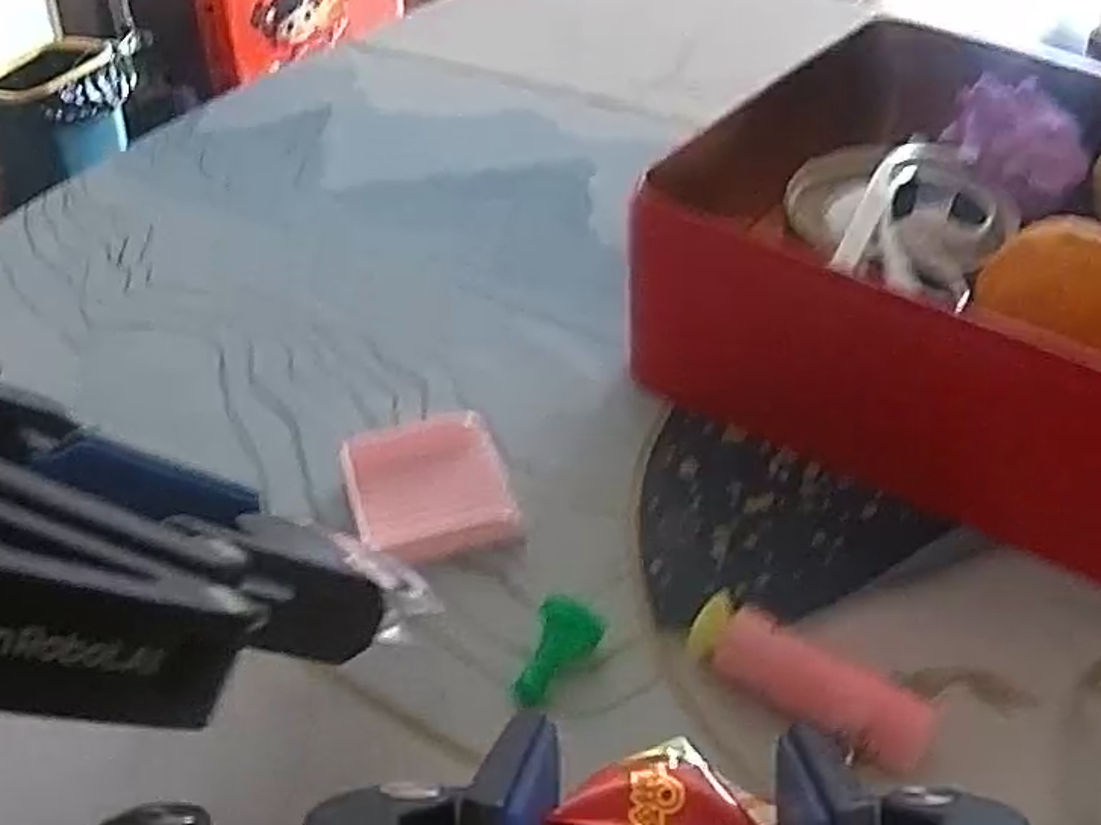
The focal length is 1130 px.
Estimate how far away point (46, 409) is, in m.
0.189
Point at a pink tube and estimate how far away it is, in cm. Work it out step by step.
Pixel: (750, 648)
Edges: (696, 620), (929, 747)
Span in pixels = sqrt((929 - 696)^2 + (747 - 620)^2) = 265 px
Physical span ≈ 6.0 cm
Depth = focal length * physical span / span in pixels = 1130 * 6.0 / 265 = 25.6 cm
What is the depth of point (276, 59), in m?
2.098
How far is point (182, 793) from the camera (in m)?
0.230
